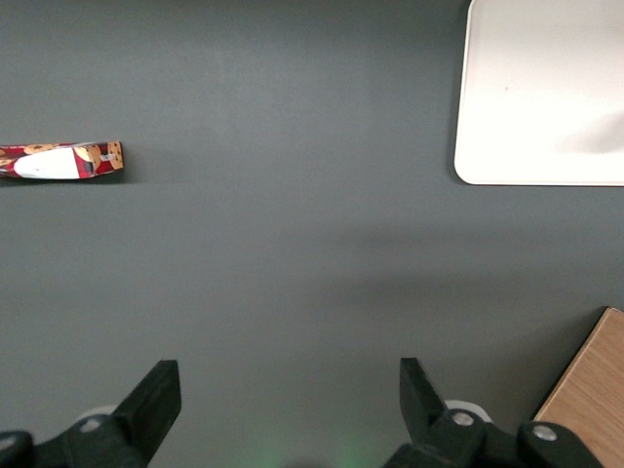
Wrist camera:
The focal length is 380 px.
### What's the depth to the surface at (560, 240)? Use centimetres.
Around 58.8 centimetres.

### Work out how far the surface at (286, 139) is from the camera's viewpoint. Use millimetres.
Roughly 557 millimetres.

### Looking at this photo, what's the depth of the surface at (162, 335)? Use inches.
That's 25.1 inches.

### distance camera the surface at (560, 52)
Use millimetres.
521 millimetres or so.

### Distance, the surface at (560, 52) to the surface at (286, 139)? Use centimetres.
Just about 40.0 centimetres.

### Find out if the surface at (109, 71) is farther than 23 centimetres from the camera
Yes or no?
Yes.

